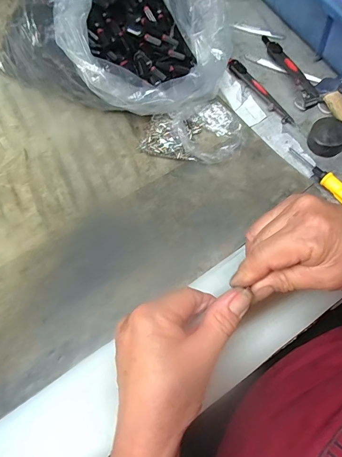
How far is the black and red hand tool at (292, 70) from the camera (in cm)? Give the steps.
Opposite edges: (264, 35), (307, 109)
Physical size across the view ≈ 10.1 cm
Size in pixels = √((307 − 264)² + (109 − 35)²) = 86 px
Focal length ≈ 350 px
Depth = focal length × physical size ÷ size in pixels = 350 × 10.1 ÷ 86 = 41.1 cm
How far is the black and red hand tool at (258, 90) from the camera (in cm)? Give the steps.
Opposite edges: (230, 59), (290, 124)
Physical size across the view ≈ 10.5 cm
Size in pixels = √((290 − 230)² + (124 − 59)²) = 88 px
Depth = focal length × physical size ÷ size in pixels = 350 × 10.5 ÷ 88 = 41.8 cm
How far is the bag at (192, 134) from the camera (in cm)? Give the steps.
Opposite edges: (140, 149), (240, 122)
Physical size across the view ≈ 11.4 cm
Size in pixels = √((240 − 140)² + (149 − 122)²) = 104 px
Depth = focal length × physical size ÷ size in pixels = 350 × 11.4 ÷ 104 = 38.4 cm
